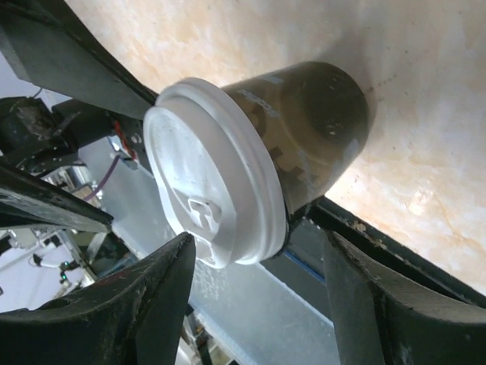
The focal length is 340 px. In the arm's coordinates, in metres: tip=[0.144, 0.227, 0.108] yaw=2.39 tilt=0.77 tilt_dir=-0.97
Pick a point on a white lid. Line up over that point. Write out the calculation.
White lid: at (210, 162)
Spot straight below the gripper: (258, 237)
Error right in the image ≈ -0.014 m
Error up in the image ≈ 0.039 m
Image right, in the arm's axes = (cos(yaw), sin(yaw)) = (cos(2.39), sin(2.39)) = (-0.731, 0.683)
Image up, in the arm's axes = (-sin(yaw), cos(yaw)) = (-0.683, -0.731)
Move = error right * image right + error up * image up = -0.014 * (-0.731, 0.683) + 0.039 * (-0.683, -0.731) = (-0.016, -0.038) m
Goal = tip + move = (0.144, 0.227) + (-0.016, -0.038) = (0.128, 0.189) m
Length of the move = sqrt((-0.016)^2 + (-0.038)^2) = 0.041 m
Already lined up (within 0.02 m)? 0.041 >= 0.02, so no
